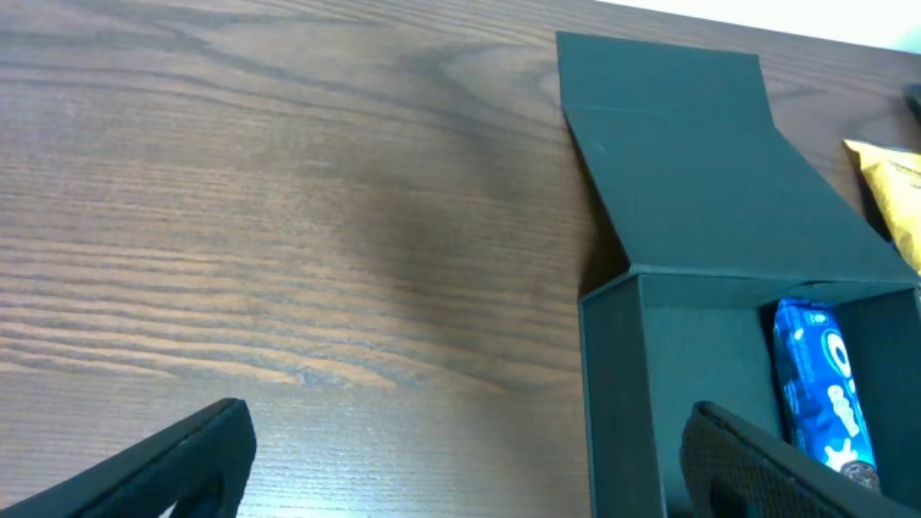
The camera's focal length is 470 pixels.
Operator: How far ahead, along the approach direction, is the blue Oreo pack from the gripper fingers?
A: 15.7 cm B: 103.6 cm C: 29.5 cm D: 55.3 cm
Robot: A
Operator: Would you say the blue Oreo pack is left or right of the gripper?
A: right B: left
Robot: A
